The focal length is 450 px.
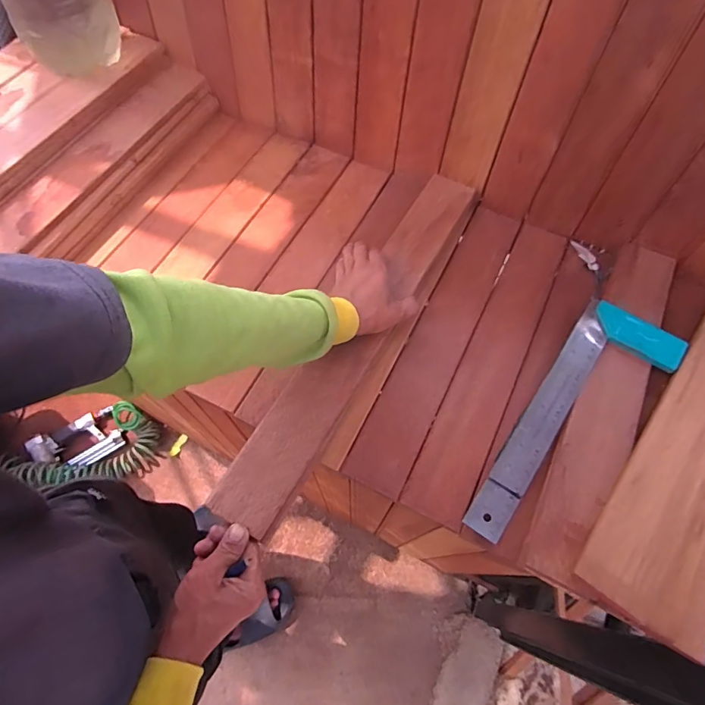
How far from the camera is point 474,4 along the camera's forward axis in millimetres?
470

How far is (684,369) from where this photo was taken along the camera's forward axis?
48.5 centimetres

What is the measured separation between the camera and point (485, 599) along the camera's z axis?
1121 millimetres

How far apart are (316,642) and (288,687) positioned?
0.109 metres

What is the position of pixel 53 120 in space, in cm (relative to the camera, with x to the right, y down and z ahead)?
(-39.4, -30.6, 59.2)

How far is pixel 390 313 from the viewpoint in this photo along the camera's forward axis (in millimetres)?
499

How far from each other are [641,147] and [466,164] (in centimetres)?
19.9

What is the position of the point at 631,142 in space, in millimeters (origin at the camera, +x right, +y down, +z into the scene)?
(309, -232, 497)

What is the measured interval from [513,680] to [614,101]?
3.973 ft

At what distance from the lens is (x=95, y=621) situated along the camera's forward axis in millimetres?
298

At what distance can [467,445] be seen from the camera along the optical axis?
1.569ft

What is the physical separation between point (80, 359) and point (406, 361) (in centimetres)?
34.7

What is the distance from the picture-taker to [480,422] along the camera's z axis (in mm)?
490

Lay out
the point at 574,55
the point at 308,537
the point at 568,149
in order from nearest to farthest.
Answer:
the point at 574,55 < the point at 568,149 < the point at 308,537

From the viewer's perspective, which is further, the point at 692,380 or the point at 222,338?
the point at 692,380

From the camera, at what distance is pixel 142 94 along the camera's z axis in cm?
64.7

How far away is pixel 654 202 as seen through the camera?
1.734ft

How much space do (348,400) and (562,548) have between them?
0.808 feet

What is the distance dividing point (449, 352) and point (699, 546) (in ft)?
0.978

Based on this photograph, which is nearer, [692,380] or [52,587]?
[52,587]

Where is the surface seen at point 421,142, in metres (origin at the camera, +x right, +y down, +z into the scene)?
(0.095, -0.288, 0.614)

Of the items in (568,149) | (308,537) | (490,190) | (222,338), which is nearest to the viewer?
(222,338)

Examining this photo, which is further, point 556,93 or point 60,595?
point 556,93
